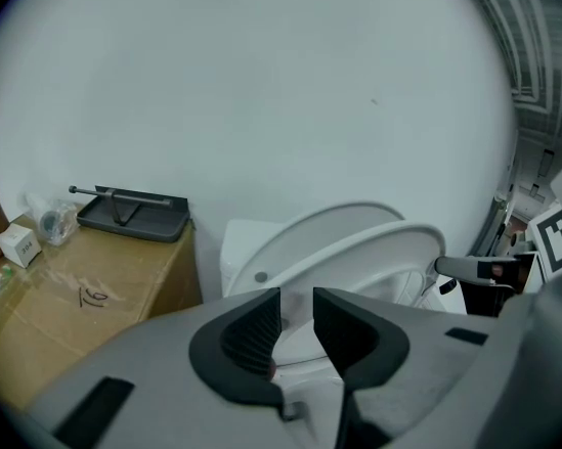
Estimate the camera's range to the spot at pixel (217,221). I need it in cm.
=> 38.1 cm
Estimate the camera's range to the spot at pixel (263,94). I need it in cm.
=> 25.9 cm
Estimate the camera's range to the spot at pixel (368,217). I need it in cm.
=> 17.6 cm
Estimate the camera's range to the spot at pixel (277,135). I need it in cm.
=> 30.5 cm
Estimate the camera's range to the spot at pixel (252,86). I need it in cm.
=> 24.7 cm
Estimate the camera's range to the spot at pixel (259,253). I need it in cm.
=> 16.3 cm
